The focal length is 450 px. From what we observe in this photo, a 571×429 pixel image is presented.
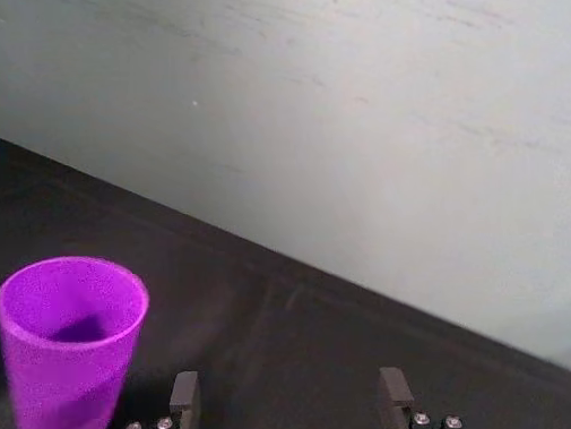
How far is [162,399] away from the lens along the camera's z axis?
0.29 metres

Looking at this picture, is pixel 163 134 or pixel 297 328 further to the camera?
pixel 163 134

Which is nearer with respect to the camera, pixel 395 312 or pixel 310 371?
pixel 310 371

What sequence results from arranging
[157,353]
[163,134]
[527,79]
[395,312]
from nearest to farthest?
[157,353]
[395,312]
[527,79]
[163,134]

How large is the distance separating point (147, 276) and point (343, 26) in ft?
1.51

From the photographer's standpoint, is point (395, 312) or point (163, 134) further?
point (163, 134)

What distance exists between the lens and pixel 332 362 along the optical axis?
36.1 cm

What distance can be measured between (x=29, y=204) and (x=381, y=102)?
488 mm

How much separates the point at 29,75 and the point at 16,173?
1.471 ft

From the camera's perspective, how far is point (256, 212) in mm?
793

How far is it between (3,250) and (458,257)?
636 mm

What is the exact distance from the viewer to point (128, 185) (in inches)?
32.95

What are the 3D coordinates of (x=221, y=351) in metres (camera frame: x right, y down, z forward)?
(-0.050, 0.105, 0.339)

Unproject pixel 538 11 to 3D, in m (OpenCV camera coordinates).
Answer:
(0.317, -0.254, 0.578)

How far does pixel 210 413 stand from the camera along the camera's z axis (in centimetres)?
29.3

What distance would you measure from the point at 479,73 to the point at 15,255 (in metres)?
0.60

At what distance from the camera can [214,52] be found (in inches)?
27.47

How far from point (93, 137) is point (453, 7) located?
2.075 ft

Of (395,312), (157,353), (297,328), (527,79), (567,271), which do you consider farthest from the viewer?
(567,271)

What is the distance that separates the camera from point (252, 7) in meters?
0.66

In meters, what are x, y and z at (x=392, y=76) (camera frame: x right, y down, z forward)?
(0.153, -0.198, 0.649)

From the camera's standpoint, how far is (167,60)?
0.72m

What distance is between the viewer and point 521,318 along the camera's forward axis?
0.74 m
